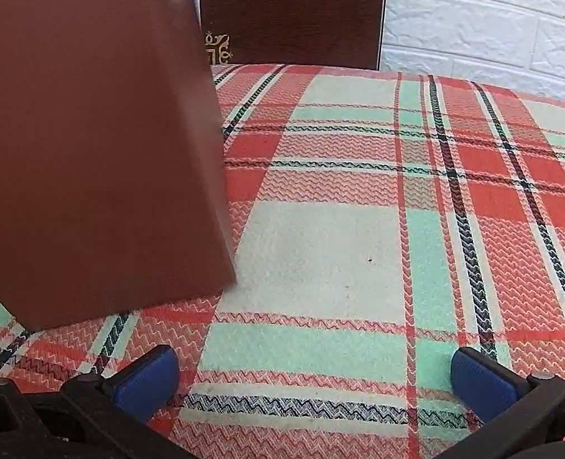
Give me the depth of the plaid cloth at x=426, y=224. 0.204 m.
Give me the depth of the spot at pixel x=444, y=355. 0.142 m.
Give me the depth of the spot at pixel x=411, y=42. 0.427 m.
Give me the depth of the spot at pixel x=106, y=321. 0.162 m.
Give me the depth of the spot at pixel x=520, y=81. 0.419 m.
Give me the depth of the spot at pixel x=180, y=189. 0.133 m.
